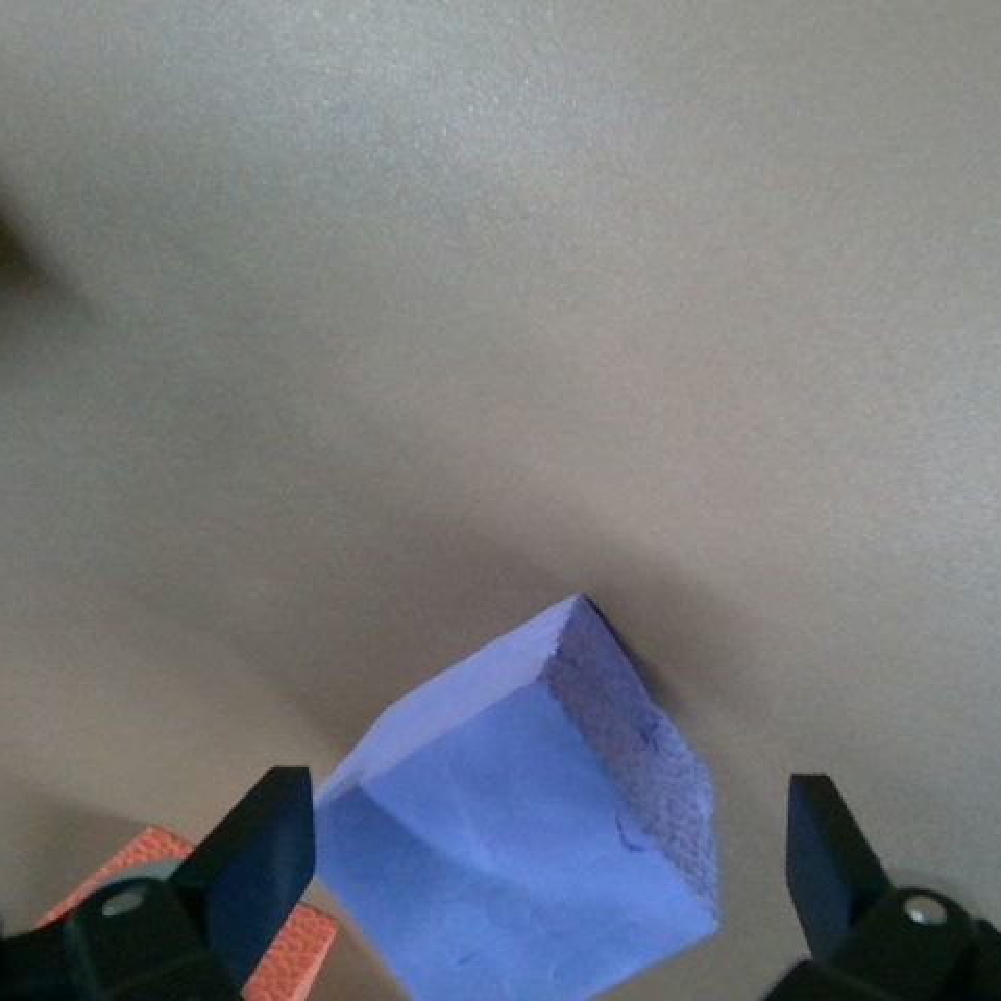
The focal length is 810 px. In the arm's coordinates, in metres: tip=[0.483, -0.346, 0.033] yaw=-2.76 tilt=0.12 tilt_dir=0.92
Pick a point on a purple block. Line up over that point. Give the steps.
Purple block: at (524, 835)
Where the gripper would land: (552, 815)
Offset right in the image ≈ -0.002 m
Offset up in the image ≈ 0.006 m (measured parallel to the ground, though from here the point appears below the landing spot)
Image right, in the arm's axes = (cos(yaw), sin(yaw)) = (cos(-2.76), sin(-2.76)) = (-0.928, -0.372)
Image up, in the arm's axes = (-sin(yaw), cos(yaw)) = (0.372, -0.928)
Move = offset right · image right + offset up · image up = -0.002 · (-0.928, -0.372) + 0.006 · (0.372, -0.928) = (0.004, -0.005) m
Goal = tip + move = (0.483, -0.346) + (0.004, -0.005) = (0.487, -0.351) m
Distance to move = √(0.004² + (-0.005)²) = 0.006 m
Already lined up (within 0.02 m)? 0.006 < 0.02, so yes
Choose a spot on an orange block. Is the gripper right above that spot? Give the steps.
Orange block: at (293, 958)
Where the gripper would land: (552, 815)
Offset right in the image ≈ -0.073 m
Offset up in the image ≈ -0.057 m
Image right, in the arm's axes = (cos(yaw), sin(yaw)) = (cos(-2.76), sin(-2.76)) = (-0.928, -0.372)
Image up, in the arm's axes = (-sin(yaw), cos(yaw)) = (0.372, -0.928)
Move = offset right · image right + offset up · image up = -0.073 · (-0.928, -0.372) + (-0.057) · (0.372, -0.928) = (0.047, 0.080) m
Goal = tip + move = (0.483, -0.346) + (0.047, 0.080) = (0.530, -0.266) m
Distance to move = √(0.047² + 0.080²) = 0.093 m
Lined up (within 0.02 m)? 0.093 ≥ 0.02, so no
